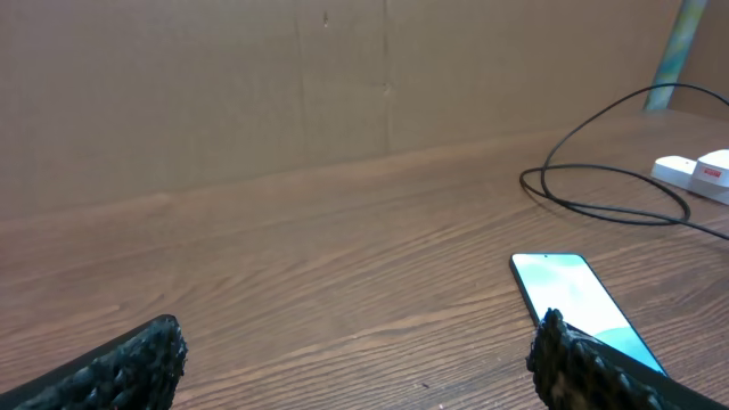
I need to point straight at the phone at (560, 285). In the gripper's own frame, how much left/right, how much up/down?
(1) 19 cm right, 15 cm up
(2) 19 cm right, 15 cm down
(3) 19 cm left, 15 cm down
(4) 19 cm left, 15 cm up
2

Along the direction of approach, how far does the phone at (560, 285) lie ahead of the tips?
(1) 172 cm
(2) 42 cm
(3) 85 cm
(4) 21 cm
4

